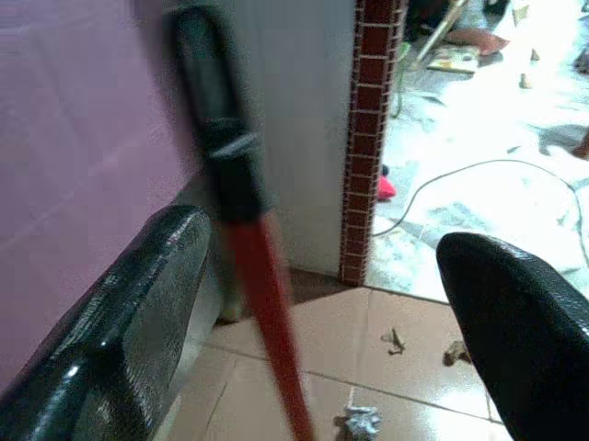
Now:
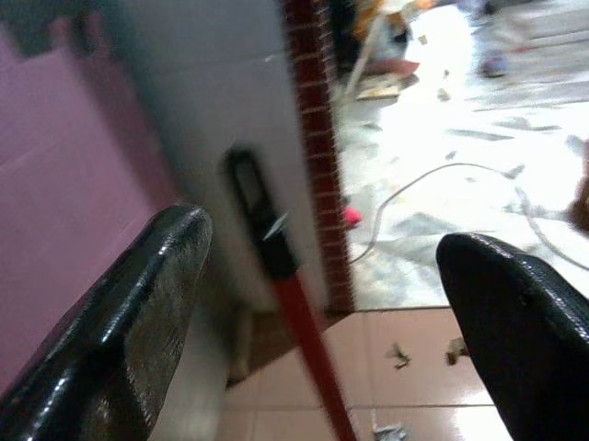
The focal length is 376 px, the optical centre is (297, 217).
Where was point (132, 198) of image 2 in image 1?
[150, 109]
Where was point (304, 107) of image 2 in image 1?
[362, 52]
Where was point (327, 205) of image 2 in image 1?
[361, 168]
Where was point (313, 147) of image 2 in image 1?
[361, 100]
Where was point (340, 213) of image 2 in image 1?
[373, 181]
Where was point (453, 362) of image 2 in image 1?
[449, 363]
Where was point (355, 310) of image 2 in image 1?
[364, 284]
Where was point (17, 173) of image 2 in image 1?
[14, 42]
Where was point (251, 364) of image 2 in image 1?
[246, 310]
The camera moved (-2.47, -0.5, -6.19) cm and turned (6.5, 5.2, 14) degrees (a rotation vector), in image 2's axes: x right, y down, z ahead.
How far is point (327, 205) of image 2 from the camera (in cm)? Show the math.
Same point in image 1: (361, 168)
Lens distortion: small
Without the rotation = (361, 168) rotated by (-6.5, -5.2, -14) degrees = (318, 201)
Parallax in x = 318 - 327 = -9 px, too small to triangulate
Estimated depth ≈ 89.8 cm
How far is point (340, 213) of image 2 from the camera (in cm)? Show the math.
Same point in image 1: (373, 181)
Lens distortion: small
Without the rotation = (373, 181) rotated by (-6.5, -5.2, -14) degrees = (332, 211)
Parallax in x = 332 - 340 = -8 px, too small to triangulate
Estimated depth ≈ 90.9 cm
